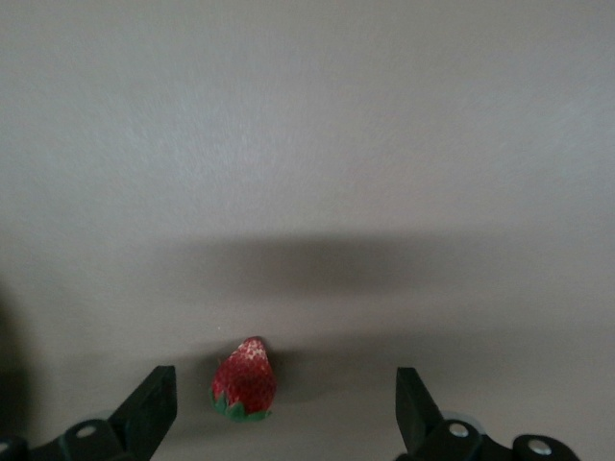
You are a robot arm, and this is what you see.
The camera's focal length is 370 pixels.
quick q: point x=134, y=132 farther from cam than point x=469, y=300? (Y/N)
N

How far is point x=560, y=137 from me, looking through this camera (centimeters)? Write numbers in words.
Twenty centimetres

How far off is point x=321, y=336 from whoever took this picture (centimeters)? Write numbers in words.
Nineteen centimetres

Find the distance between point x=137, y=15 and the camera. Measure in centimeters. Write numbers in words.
Seventeen centimetres

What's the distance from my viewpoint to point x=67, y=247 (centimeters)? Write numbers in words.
Seventeen centimetres

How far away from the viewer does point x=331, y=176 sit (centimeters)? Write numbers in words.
Nineteen centimetres

